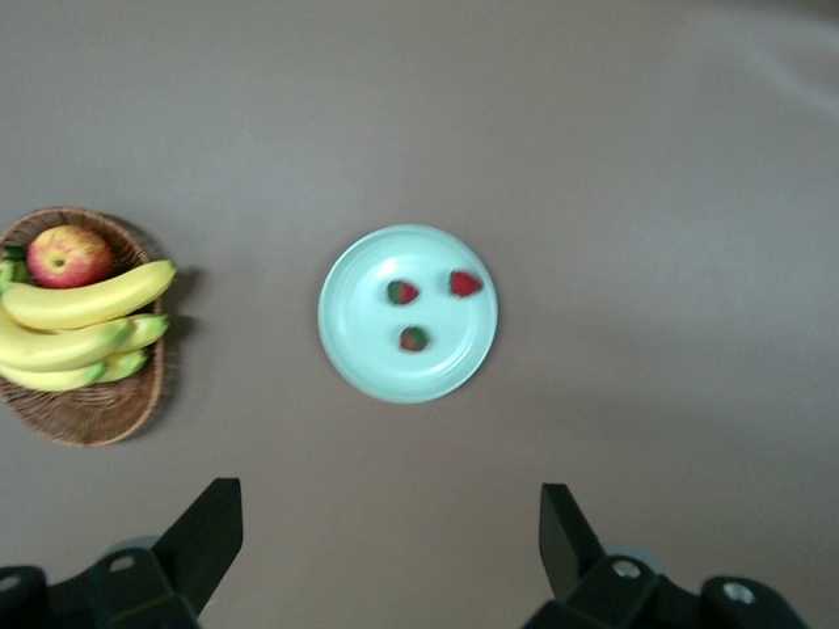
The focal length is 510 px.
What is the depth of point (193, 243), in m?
0.594
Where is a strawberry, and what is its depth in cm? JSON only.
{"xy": [464, 282], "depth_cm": 55.9}
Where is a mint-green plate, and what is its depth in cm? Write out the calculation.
Position in the image: (359, 324)
Edges: (344, 377), (471, 250)
Apparent size = √((471 − 344)² + (377 − 250)²) = 180 px
Actual size ≈ 20.4 cm
Depth = focal length × actual size / apparent size = 510 × 20.4 / 180 = 57.8 cm
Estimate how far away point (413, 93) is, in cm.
56.3
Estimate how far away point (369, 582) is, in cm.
64.4
